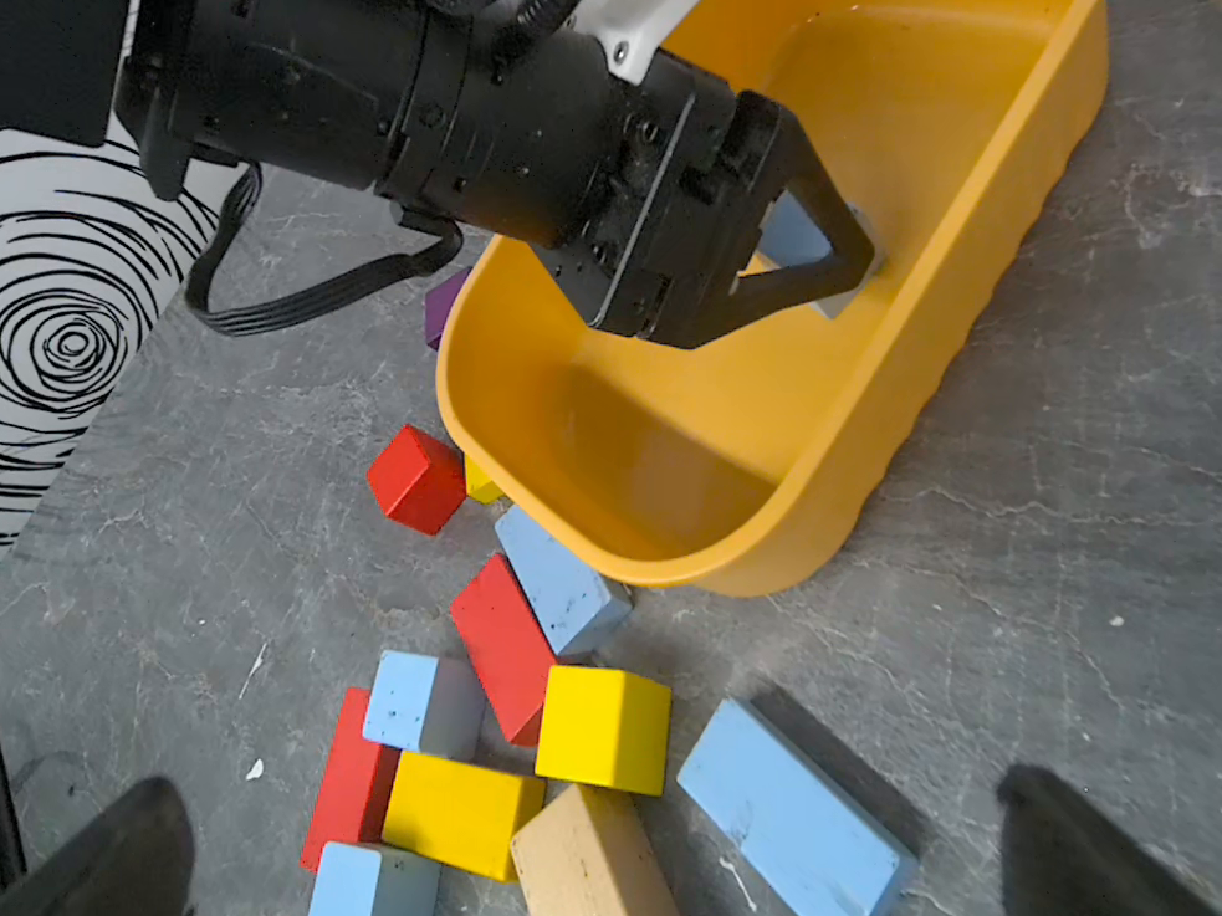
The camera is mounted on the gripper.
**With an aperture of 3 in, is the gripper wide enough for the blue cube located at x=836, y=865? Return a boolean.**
True

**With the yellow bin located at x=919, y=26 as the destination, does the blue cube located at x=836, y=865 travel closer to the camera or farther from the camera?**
Farther

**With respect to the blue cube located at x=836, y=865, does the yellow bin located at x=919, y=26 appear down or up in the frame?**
Up

